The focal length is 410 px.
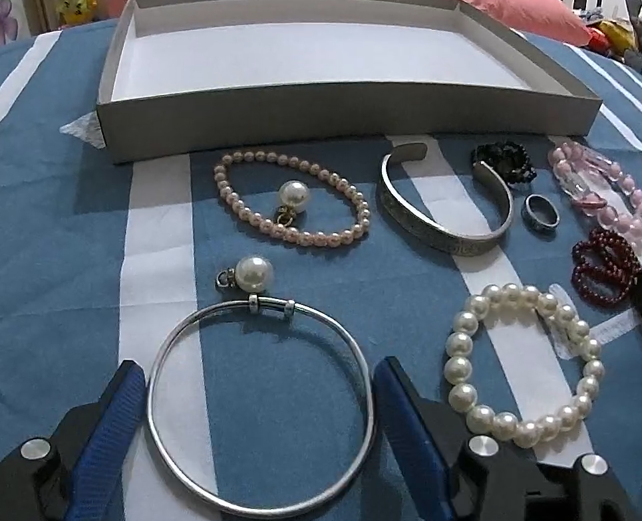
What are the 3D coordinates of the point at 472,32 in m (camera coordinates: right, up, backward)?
(0.159, 0.223, -0.343)

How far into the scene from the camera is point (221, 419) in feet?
0.363

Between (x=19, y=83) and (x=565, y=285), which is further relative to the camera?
(x=19, y=83)

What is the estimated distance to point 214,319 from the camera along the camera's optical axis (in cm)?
13.1

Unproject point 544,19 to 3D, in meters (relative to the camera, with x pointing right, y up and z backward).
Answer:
(0.775, 0.780, -1.039)

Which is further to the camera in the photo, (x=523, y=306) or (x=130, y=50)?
(x=130, y=50)

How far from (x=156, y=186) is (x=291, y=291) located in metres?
0.079

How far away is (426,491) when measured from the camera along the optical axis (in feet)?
0.241

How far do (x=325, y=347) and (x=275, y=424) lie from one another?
30mm

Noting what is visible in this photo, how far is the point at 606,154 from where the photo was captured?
0.812 ft

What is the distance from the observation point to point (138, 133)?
6.41 inches

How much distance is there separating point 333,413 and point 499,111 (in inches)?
7.54

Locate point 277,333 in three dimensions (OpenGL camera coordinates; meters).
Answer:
(-0.014, -0.024, -0.131)

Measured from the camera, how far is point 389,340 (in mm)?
135

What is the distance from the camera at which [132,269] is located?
138 mm

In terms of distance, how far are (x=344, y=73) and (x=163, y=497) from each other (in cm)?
25.4

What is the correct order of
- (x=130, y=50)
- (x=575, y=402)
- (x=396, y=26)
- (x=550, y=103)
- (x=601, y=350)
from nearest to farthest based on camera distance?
(x=575, y=402)
(x=601, y=350)
(x=550, y=103)
(x=130, y=50)
(x=396, y=26)

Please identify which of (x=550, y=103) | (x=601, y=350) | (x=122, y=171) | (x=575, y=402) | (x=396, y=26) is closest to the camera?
(x=575, y=402)

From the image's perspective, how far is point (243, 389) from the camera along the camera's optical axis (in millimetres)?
118

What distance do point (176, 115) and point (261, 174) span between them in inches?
1.81

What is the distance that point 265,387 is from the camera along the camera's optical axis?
11.9cm

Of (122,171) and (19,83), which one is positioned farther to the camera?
(19,83)

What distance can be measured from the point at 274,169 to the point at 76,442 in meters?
0.141
